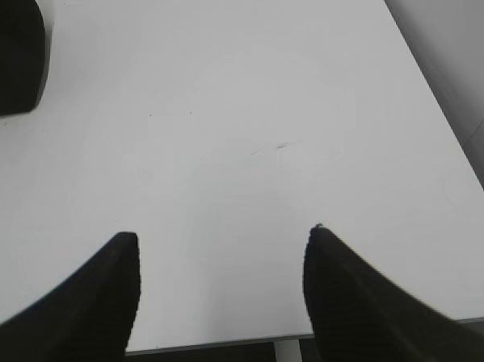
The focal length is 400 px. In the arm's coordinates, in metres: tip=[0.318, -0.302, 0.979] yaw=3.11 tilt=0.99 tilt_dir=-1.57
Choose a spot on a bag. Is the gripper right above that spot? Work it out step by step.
Bag: pixel (4, 56)
Spot straight below the gripper: (230, 346)
Gap right in the picture ≈ -0.176 m
Gap up in the picture ≈ 0.216 m
Picture right, in the arm's axes = (cos(yaw), sin(yaw)) = (cos(3.11), sin(3.11)) = (-1.000, 0.032)
Picture up, in the arm's axes = (-sin(yaw), cos(yaw)) = (-0.032, -1.000)
Move = gap right × picture right + gap up × picture up = -0.176 × (-1.000, 0.032) + 0.216 × (-0.032, -1.000) = (0.169, -0.222) m
Goal = tip + move = (0.318, -0.302) + (0.169, -0.222) = (0.487, -0.524) m
Distance to move = √(0.169² + (-0.222)²) = 0.279 m
Lined up (within 0.02 m)? 0.279 ≥ 0.02, so no
